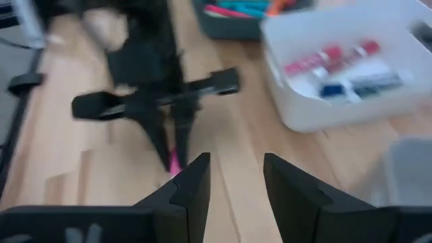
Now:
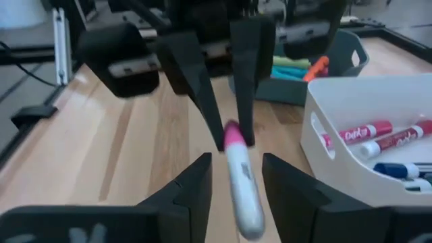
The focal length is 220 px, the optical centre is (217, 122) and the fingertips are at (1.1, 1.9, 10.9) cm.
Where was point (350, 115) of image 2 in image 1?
[305, 45]
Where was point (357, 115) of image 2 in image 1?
[311, 44]
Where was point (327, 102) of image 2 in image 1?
[283, 37]
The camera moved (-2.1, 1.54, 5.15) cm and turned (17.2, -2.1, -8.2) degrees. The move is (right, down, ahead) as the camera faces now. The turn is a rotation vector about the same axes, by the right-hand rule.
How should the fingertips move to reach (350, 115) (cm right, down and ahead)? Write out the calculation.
In image 1: (305, 45)
Lens distortion: small
With the camera's turn undone = (305, 45) rotated by (-17.2, 2.1, 8.2) degrees = (315, 126)
Shift in x = 315 - 350 = -35 px
Pixels from centre = 315 - 217 = 98 px
Depth = (focal length × move right - pixels from centre × move ahead) / shift = (220 × (-2.1) - 98 × 5.15) / (-35) = (-462 - 504.7) / (-35) = -966.7 / (-35) = 27.6 cm
Right of the camera ≈ 16.9 cm
Down from the camera ≈ -0.9 cm
From the fingertips = (right, down, depth) - fingertips = (16.9, -0.9, 27.6) - (1.1, 1.9, 10.9) = (15.8, -2.8, 16.7) cm
Between the fingers? no
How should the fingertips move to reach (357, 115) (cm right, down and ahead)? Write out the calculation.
In image 1: (311, 44)
Lens distortion: small
With the camera's turn undone = (311, 44) rotated by (-17.2, 2.1, 8.2) degrees = (321, 126)
Shift in x = 321 - 357 = -36 px
Pixels from centre = 321 - 217 = 104 px
Depth = (focal length × move right - pixels from centre × move ahead) / shift = (220 × (-2.1) - 104 × 5.15) / (-36) = (-462 - 535.6) / (-36) = -997.6 / (-36) = 27.7 cm
Right of the camera ≈ 17.9 cm
Down from the camera ≈ -0.9 cm
From the fingertips = (right, down, depth) - fingertips = (17.9, -0.9, 27.7) - (1.1, 1.9, 10.9) = (16.8, -2.8, 16.8) cm
Between the fingers? no
